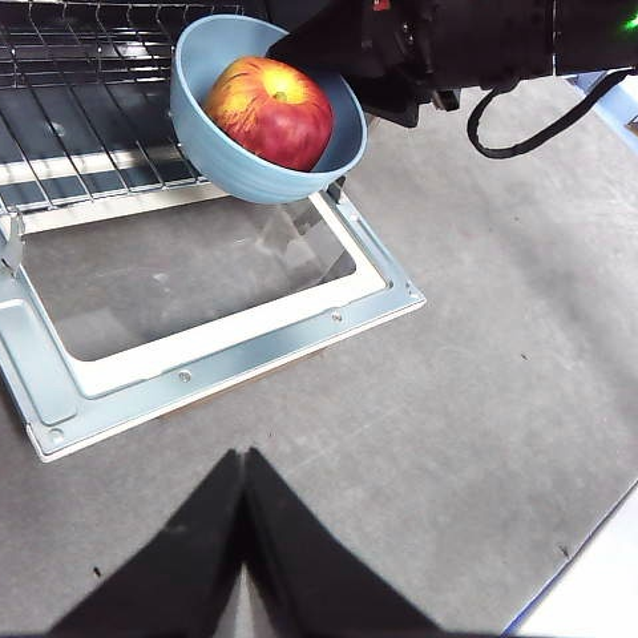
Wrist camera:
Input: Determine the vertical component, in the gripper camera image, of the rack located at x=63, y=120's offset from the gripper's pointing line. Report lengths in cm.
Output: Up 5.4 centimeters.
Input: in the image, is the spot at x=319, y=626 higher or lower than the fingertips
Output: Lower.
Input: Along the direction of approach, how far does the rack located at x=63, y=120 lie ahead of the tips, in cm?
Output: 32.9 centimeters.
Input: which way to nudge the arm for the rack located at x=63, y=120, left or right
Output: Left.
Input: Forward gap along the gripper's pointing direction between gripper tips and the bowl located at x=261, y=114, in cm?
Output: 25.4 centimeters.
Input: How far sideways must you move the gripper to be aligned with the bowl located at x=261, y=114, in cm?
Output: Right 0.9 centimeters.
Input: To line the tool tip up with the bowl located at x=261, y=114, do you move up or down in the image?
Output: Up.
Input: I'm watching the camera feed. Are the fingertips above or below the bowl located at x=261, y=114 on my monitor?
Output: Below.
